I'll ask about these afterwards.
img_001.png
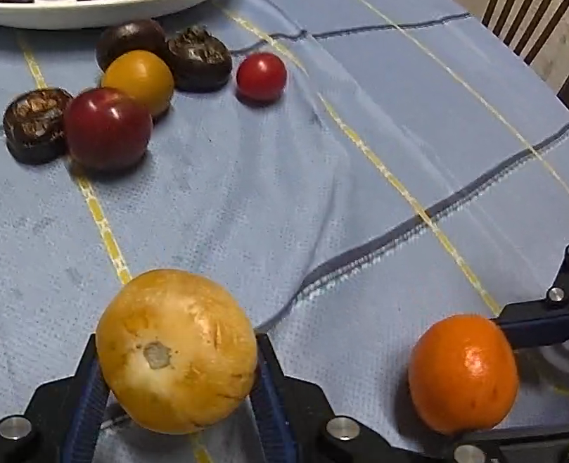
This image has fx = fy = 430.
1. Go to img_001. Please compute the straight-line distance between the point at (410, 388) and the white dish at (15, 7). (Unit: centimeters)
28.6 centimeters or so.
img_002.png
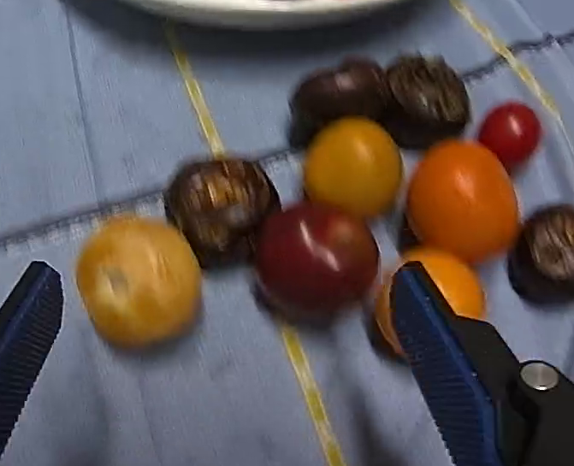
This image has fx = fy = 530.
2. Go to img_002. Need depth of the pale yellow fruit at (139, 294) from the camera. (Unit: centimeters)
Close to 15.6 centimeters.
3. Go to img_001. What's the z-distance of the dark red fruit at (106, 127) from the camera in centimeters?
About 16.6 centimeters from the camera.
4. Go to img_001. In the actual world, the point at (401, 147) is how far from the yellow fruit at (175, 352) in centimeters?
About 20.3 centimeters apart.
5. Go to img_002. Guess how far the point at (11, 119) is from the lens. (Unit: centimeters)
Roughly 21.5 centimeters.
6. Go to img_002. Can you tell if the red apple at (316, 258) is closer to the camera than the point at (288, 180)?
yes
